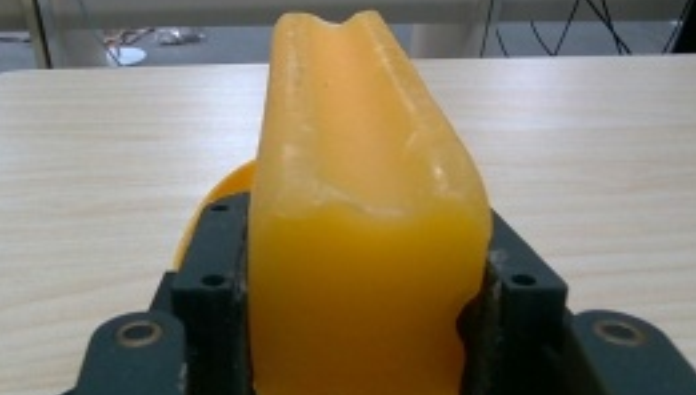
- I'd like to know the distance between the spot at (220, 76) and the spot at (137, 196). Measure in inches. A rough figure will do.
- 6 in
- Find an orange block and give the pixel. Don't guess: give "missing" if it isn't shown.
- (358, 225)
